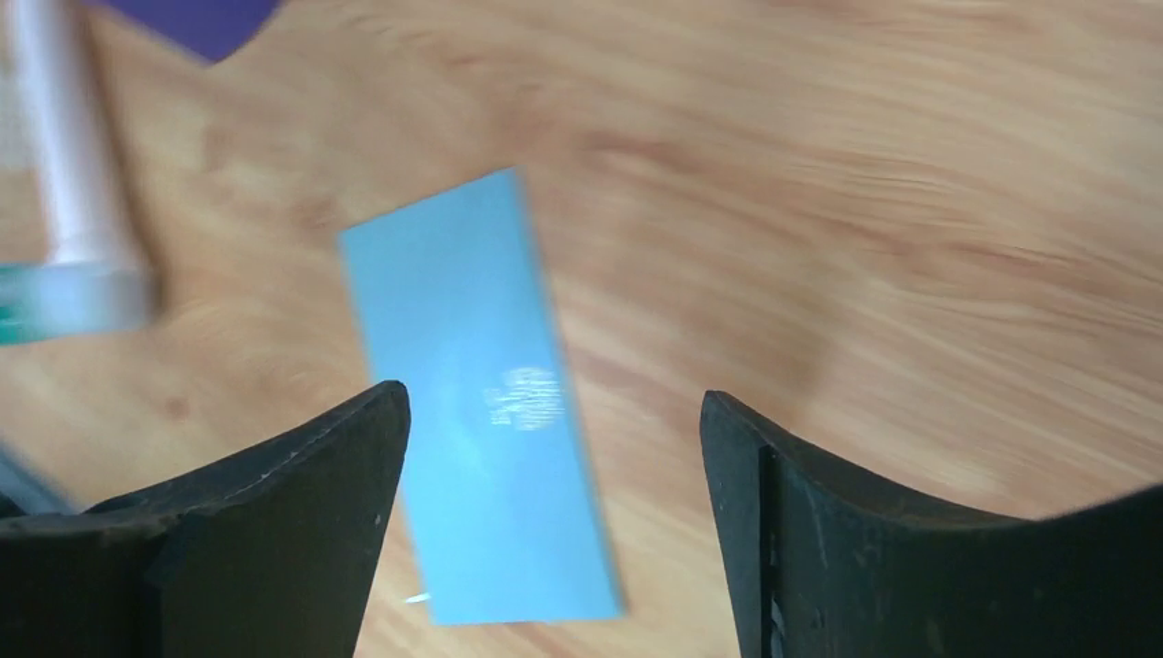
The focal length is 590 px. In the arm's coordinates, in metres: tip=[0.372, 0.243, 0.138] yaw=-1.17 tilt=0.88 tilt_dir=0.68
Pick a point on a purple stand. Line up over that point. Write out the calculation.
Purple stand: pixel (207, 26)
Going straight down, the gripper lands at: (653, 353)
Gap right in the image ≈ -0.242 m
Gap up in the image ≈ 0.175 m
Image right, in the arm's axes = (cos(yaw), sin(yaw)) = (cos(-1.17), sin(-1.17)) = (0.390, -0.921)
Image up, in the arm's axes = (-sin(yaw), cos(yaw)) = (0.921, 0.390)
Move = gap right × image right + gap up × image up = -0.242 × (0.390, -0.921) + 0.175 × (0.921, 0.390) = (0.067, 0.291) m
Target = tip + move = (0.372, 0.243) + (0.067, 0.291) = (0.439, 0.534) m
Distance to move = √(0.067² + 0.291²) = 0.299 m
Lined up to begin with (within 0.02 m)? 0.299 ≥ 0.02, so no
